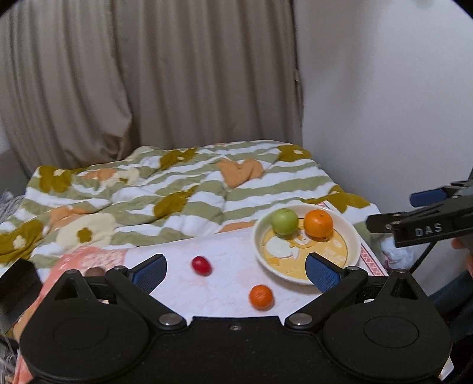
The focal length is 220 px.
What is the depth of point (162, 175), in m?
1.069
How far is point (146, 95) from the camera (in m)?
1.175
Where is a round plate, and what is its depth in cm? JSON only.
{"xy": [342, 226], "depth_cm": 40.6}
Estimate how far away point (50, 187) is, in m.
0.850
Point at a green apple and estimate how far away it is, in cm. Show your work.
Location: (284, 220)
Endpoints: (271, 222), (298, 222)
Span in the image = 298 - 271 = 27 px
True span ~ 5.1 cm
Distance = focal length * true span / span in the image = 220 * 5.1 / 27 = 41.6 cm
